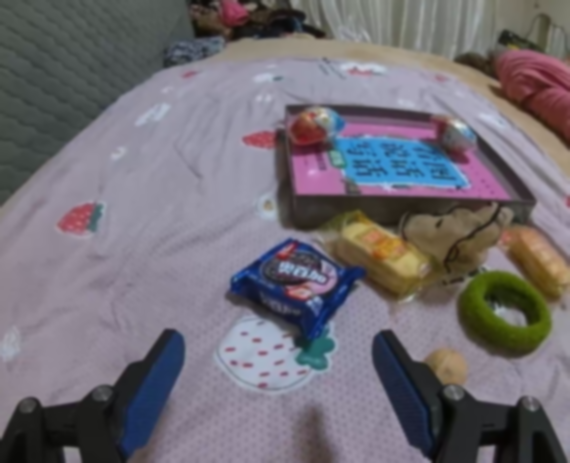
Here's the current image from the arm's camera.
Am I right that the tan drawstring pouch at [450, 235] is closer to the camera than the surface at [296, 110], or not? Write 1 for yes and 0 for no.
1
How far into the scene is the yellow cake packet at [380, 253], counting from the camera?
0.207 m
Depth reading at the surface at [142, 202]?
0.281 m
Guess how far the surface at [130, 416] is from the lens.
0.060 m
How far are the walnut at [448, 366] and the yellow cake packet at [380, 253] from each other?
0.096 m
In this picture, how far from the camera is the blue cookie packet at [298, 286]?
0.183 m
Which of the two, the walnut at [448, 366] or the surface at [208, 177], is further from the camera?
the surface at [208, 177]
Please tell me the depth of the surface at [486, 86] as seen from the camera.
0.845 m
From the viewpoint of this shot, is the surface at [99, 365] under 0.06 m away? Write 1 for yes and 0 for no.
0
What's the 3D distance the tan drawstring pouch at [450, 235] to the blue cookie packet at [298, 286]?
0.115 m
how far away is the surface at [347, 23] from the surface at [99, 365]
2.626 m
